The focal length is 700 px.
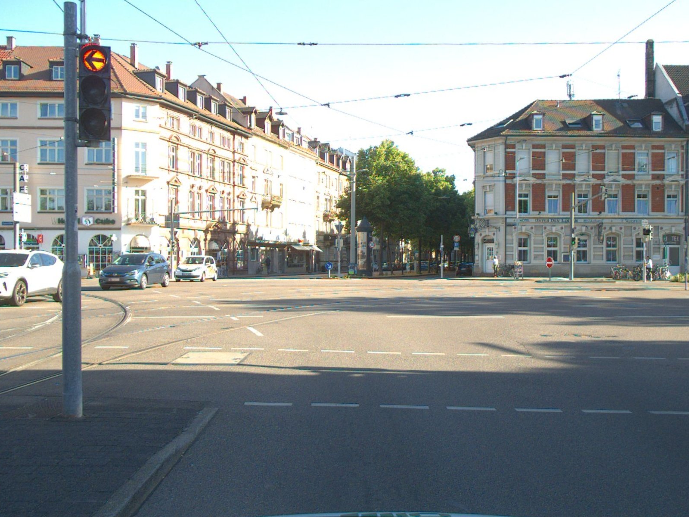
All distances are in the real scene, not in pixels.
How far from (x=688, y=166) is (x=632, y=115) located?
6.29 meters

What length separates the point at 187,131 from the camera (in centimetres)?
6395

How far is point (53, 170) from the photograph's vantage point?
57.5m

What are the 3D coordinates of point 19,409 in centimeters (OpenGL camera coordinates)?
(-306, -135, -661)

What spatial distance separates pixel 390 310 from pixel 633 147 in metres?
46.5

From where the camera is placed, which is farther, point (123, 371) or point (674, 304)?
point (674, 304)

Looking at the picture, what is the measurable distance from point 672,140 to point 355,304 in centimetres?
4753

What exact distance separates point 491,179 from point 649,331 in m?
45.3

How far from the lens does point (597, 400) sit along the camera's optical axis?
750cm

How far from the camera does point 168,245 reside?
200 ft

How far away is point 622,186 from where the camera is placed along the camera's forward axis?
57627 millimetres

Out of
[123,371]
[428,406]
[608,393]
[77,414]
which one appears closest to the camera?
[77,414]

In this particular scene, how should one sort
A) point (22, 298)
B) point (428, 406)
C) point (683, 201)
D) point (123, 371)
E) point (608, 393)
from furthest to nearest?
point (683, 201) > point (22, 298) > point (123, 371) > point (608, 393) > point (428, 406)

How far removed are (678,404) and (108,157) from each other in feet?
184

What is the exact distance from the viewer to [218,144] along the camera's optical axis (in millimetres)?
70331

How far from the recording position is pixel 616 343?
12284 mm

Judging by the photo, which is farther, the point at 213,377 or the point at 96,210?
the point at 96,210

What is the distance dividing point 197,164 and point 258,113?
1459 cm

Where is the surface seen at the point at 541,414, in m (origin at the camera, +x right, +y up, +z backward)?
(1.95, -1.48, -6.88)

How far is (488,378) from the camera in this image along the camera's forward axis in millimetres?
8693

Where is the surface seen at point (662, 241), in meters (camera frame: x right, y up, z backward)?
(26.44, 1.35, -57.19)

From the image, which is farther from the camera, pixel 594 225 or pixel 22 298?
pixel 594 225

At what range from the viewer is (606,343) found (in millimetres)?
12242
